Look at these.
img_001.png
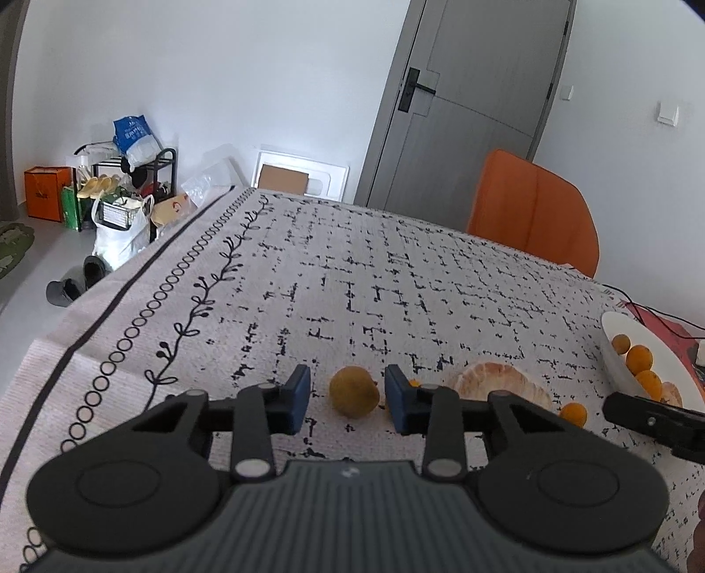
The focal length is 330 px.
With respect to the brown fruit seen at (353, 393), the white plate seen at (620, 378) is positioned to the right in the frame.
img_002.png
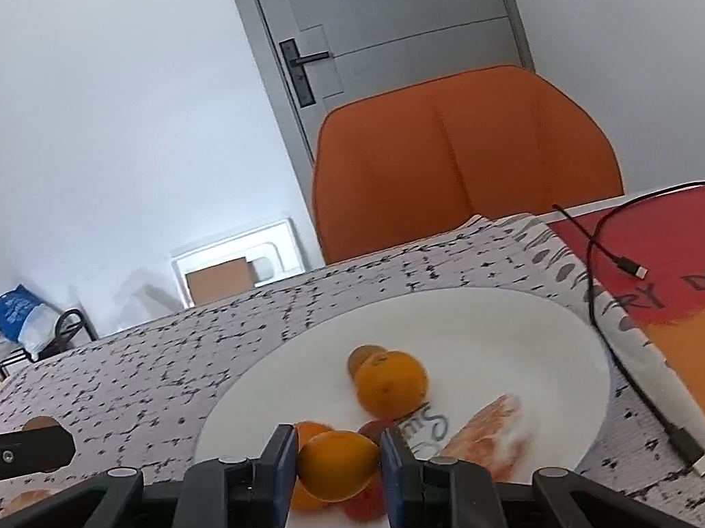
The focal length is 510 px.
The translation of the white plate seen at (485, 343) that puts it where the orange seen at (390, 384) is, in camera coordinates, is 5.7 cm to the left, 1.9 cm down and 2.5 cm back.
